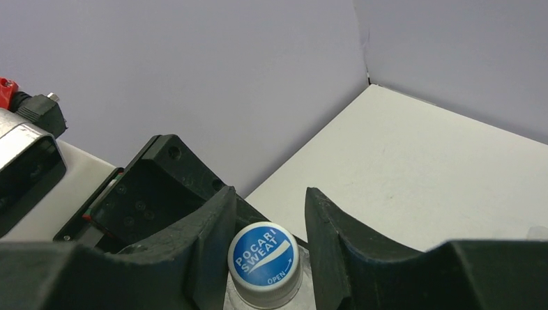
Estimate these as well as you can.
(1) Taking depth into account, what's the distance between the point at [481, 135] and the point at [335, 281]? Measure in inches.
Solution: 29.9 in.
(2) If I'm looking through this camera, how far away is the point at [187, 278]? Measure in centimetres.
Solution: 6.6 cm.
